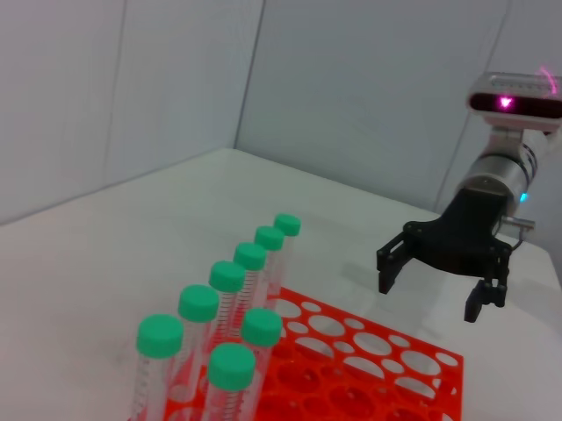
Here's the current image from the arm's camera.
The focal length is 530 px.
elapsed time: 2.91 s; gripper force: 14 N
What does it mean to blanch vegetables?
Boil them briefly, then cool them in ice water.
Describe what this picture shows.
Clear tubes with green caps stand in a red rack on a white surface, with a black robotic gripper on a light-coloured arm nearby.
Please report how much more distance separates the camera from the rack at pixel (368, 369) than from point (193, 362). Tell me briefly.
I'd say 8.9 centimeters.
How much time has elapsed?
2.91 s
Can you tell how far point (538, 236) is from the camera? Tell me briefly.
The camera is 90.0 centimeters from point (538, 236).
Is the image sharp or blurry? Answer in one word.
Blurry
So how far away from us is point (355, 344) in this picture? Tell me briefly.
About 39.6 centimeters.
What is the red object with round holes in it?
It is a rack for holding tubes.
